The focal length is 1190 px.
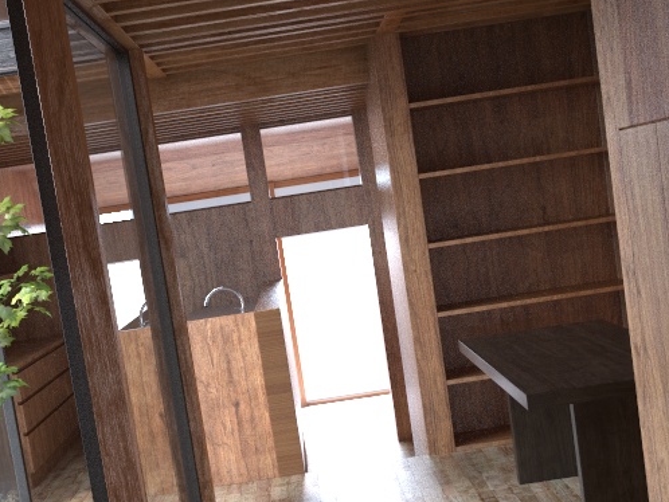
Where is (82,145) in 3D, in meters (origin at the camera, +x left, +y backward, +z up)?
(0.74, -3.52, 0.31)

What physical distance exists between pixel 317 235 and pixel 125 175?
624 centimetres

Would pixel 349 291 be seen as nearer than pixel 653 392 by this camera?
No

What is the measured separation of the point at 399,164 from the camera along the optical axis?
6.47m

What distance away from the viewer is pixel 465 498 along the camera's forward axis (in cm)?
555

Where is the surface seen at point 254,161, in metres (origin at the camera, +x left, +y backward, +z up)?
(0.60, -8.94, 0.66)

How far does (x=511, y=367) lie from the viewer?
475 cm

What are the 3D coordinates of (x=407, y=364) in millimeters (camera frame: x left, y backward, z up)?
(-437, -7099, -679)

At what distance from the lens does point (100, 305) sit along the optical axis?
3.53m

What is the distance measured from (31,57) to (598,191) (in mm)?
4136

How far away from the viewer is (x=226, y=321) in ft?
21.3

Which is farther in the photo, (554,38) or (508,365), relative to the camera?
(554,38)

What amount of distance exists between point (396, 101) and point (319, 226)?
8.65ft

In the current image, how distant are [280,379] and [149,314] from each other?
160 centimetres

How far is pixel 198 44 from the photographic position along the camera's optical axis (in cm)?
581

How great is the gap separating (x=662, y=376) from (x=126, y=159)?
2608mm

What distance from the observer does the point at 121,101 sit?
5253 mm

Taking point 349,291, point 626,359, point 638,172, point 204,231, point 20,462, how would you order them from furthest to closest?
point 349,291
point 204,231
point 20,462
point 626,359
point 638,172

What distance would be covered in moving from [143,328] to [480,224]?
8.82 feet

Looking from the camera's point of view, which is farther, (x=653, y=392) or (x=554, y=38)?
(x=554, y=38)

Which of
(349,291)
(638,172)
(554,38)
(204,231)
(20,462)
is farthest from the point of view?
(349,291)

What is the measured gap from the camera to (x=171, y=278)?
563 centimetres

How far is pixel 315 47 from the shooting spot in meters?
6.66
